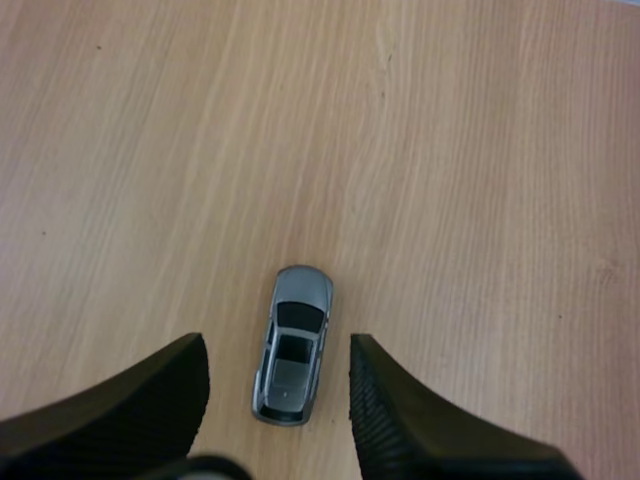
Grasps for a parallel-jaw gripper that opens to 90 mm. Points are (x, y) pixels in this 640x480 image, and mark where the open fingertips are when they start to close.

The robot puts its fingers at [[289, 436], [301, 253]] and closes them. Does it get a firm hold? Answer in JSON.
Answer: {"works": true}

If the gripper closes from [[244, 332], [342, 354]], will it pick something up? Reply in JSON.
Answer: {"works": true}

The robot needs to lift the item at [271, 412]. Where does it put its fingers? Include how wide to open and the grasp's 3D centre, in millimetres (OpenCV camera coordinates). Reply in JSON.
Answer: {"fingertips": [[239, 331], [347, 350]], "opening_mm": 49, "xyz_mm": [-13, 43, 173]}

